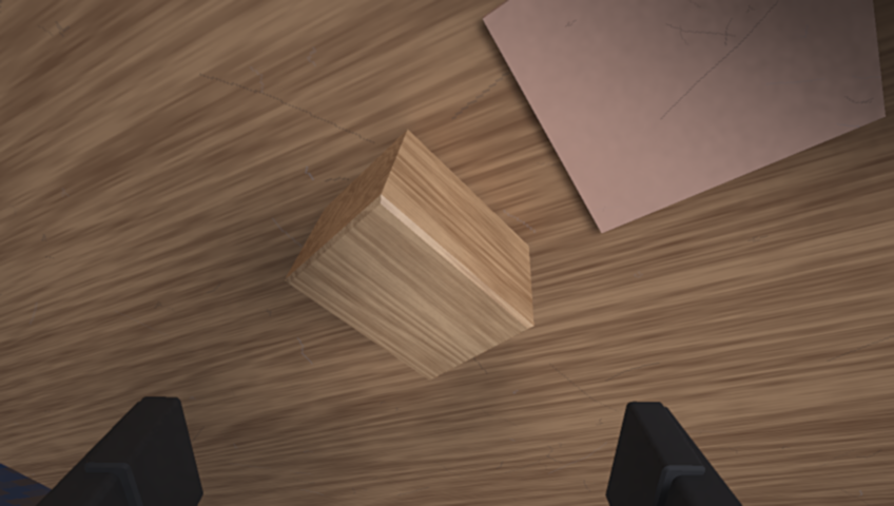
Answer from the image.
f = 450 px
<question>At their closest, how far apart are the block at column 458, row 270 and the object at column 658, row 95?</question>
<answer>0.020 meters.</answer>
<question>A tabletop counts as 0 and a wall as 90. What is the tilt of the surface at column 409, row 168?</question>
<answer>90°.</answer>
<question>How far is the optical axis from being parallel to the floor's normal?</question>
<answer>39°.</answer>
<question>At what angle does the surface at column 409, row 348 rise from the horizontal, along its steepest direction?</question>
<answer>0°.</answer>
